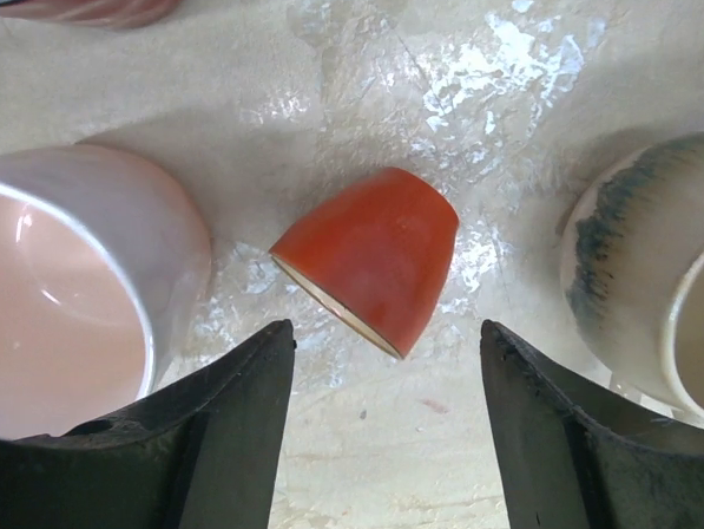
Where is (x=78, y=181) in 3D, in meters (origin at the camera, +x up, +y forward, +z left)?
(0.023, 0.146, 0.075)

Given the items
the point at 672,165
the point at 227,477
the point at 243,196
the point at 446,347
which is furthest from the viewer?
the point at 446,347

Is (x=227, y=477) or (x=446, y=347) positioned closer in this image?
(x=227, y=477)

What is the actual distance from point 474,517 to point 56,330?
23.4 centimetres

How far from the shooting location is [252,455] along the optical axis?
0.105m

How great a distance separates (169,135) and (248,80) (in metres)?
0.039

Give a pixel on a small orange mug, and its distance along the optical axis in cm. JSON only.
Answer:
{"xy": [370, 258], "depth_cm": 17.1}

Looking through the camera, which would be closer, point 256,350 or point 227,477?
point 227,477

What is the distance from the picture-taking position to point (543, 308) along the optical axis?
0.240m

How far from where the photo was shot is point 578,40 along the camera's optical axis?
0.202 metres

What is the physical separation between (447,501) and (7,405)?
0.213 m

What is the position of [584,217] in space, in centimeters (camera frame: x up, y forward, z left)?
(1.7, 18.5, -8.7)

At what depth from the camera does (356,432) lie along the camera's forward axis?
26.0 centimetres

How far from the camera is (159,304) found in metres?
0.147

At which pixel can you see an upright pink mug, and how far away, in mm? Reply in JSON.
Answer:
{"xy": [11, 300], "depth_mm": 210}

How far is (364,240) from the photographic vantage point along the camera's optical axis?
173mm

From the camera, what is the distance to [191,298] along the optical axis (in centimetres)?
18.1

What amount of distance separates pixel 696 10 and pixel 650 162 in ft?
0.277

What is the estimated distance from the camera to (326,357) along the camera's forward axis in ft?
0.804
